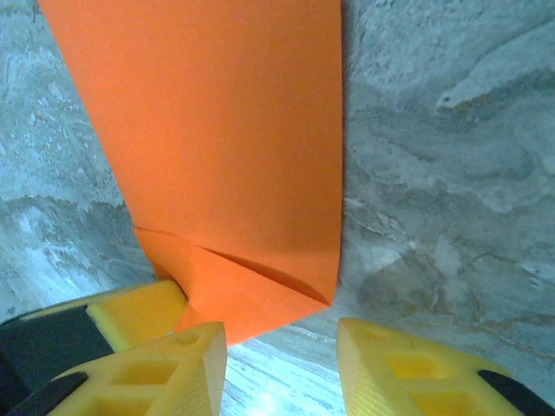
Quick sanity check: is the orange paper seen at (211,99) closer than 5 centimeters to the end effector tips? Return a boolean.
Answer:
False
